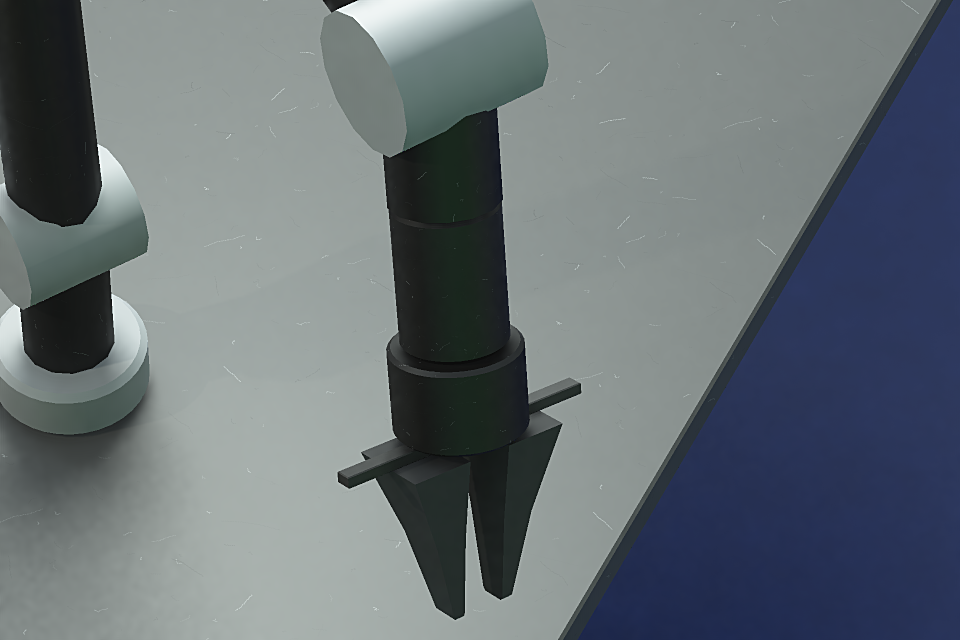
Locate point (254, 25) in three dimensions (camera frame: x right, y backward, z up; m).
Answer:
(-0.143, -2.266, 0.186)

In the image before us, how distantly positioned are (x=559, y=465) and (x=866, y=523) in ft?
3.564

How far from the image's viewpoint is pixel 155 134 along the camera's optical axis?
2199mm

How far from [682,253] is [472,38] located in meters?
0.635

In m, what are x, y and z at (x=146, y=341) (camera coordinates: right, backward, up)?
(-0.190, -2.045, -0.012)

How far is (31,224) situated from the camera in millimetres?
1930

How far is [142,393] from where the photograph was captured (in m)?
2.051

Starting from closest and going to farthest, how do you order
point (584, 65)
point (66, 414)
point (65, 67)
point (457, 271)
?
point (457, 271) < point (65, 67) < point (66, 414) < point (584, 65)

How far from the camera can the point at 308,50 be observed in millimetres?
2253

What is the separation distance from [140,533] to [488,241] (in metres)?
0.481

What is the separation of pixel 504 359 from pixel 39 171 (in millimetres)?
402

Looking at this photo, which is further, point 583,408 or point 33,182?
point 583,408

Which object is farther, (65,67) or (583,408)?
(583,408)

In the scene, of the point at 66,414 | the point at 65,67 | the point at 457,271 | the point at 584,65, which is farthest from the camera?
the point at 584,65

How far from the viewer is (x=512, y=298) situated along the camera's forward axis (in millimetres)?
2118

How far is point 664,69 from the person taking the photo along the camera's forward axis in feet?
7.384

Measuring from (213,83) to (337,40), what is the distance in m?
0.692

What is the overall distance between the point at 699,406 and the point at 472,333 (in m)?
0.496

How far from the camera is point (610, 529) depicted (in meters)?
2.004

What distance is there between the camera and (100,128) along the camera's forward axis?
2201mm

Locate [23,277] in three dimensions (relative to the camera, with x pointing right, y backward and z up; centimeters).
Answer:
(-24.7, -193.8, 2.3)

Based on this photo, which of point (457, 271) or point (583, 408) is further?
point (583, 408)

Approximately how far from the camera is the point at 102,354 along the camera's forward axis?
6.648 feet
